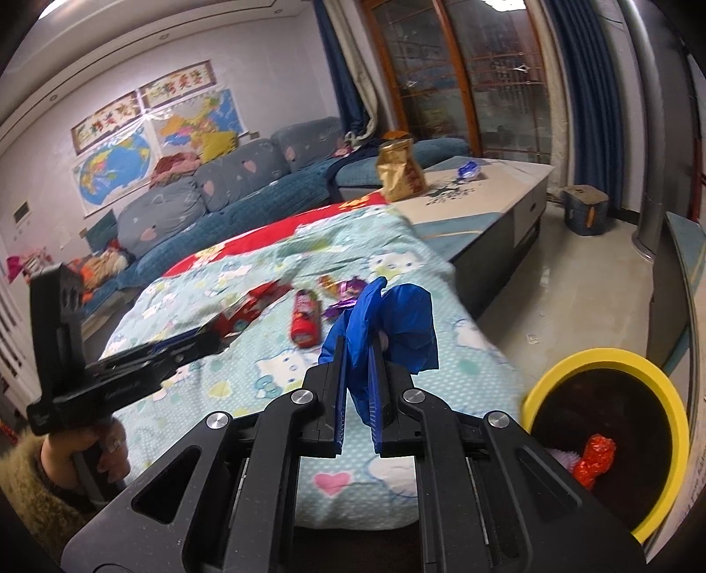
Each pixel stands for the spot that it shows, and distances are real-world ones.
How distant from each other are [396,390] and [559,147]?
199.9 cm

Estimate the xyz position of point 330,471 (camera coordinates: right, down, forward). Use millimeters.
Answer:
(-19, 158, 185)

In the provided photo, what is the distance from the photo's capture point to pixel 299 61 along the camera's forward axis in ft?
8.527

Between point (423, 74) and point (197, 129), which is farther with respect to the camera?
point (197, 129)

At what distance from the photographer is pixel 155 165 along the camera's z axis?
210.5cm

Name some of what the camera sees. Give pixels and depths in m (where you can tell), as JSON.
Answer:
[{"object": "crumpled red wrapper", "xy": [595, 457]}, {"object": "crumpled blue plastic glove", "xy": [387, 326], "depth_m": 0.118}, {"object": "round yellow-rimmed black bin", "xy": [610, 358]}]

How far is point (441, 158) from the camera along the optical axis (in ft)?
5.713

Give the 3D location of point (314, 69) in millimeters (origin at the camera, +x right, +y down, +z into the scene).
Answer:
(-506, -2756, 2726)

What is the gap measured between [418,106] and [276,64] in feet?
6.067

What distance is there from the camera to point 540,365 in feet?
2.379

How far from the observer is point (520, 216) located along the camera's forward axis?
95.2 cm

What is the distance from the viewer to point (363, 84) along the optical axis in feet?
7.223

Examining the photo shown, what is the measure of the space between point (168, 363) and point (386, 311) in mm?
148

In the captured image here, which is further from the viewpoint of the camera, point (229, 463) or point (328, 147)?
point (328, 147)

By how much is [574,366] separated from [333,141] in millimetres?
3151

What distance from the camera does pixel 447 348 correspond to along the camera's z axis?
0.260 metres

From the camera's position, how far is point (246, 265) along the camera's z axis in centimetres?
56.1

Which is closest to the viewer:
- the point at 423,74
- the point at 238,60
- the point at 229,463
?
the point at 229,463
